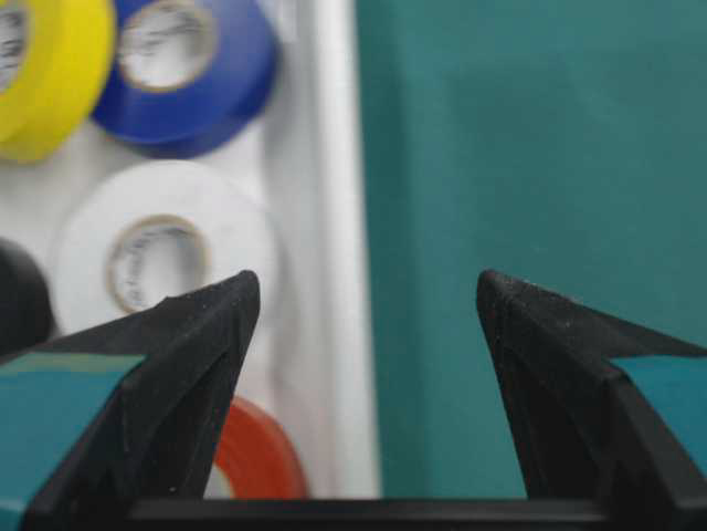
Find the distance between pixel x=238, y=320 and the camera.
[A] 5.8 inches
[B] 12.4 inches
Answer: A
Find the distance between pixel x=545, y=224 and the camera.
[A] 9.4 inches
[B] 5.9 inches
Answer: A
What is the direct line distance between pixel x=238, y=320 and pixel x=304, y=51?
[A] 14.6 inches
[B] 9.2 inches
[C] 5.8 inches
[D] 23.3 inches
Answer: C
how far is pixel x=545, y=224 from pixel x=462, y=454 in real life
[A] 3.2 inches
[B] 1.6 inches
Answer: A
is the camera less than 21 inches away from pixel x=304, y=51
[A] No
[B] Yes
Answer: B
